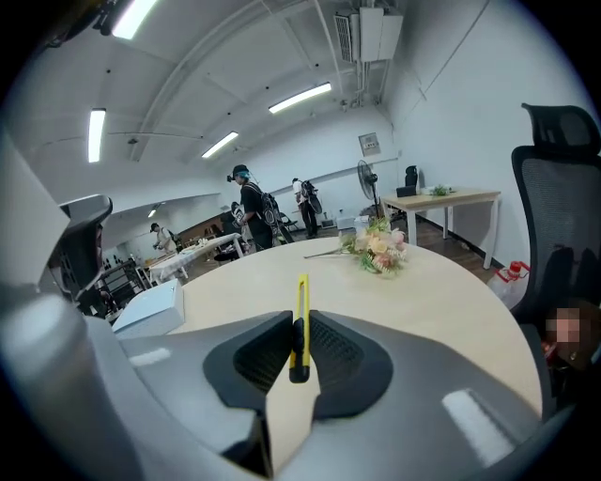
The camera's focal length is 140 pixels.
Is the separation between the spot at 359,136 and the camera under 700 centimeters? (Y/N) Y.
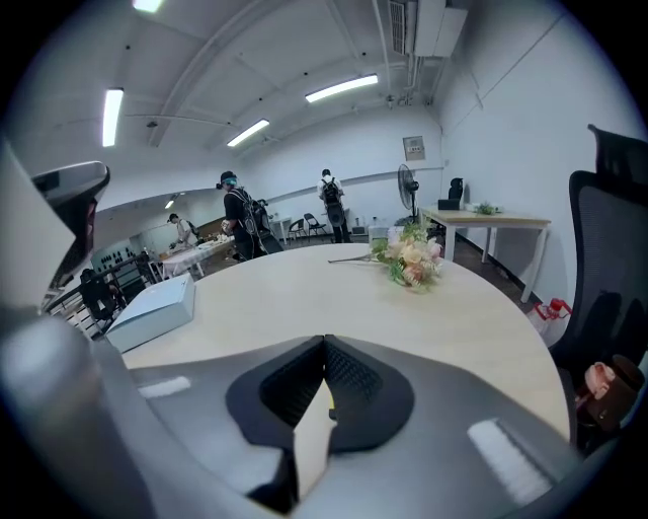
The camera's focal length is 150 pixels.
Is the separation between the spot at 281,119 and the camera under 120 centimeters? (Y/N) N.
